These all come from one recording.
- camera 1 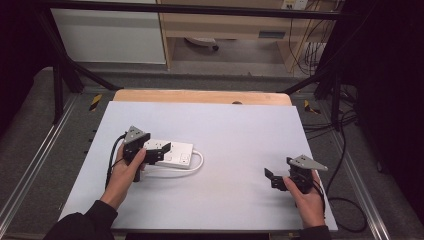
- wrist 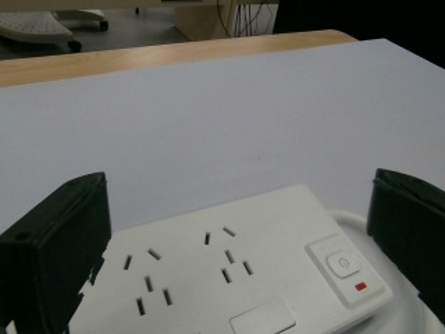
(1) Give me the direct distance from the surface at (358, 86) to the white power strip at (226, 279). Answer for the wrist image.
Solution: Around 34.4 cm
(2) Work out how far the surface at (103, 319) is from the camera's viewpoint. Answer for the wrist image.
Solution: Around 12.9 cm
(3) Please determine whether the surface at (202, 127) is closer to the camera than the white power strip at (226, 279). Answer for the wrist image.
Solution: No
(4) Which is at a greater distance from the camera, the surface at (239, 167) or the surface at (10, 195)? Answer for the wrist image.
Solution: The surface at (239, 167)
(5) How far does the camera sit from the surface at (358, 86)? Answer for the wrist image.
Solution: Around 40.2 cm
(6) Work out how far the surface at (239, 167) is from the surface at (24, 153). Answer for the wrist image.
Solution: Around 16.7 cm
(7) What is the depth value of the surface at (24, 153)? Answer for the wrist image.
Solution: Around 22.0 cm
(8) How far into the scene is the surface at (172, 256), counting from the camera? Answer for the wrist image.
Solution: Around 15.6 cm
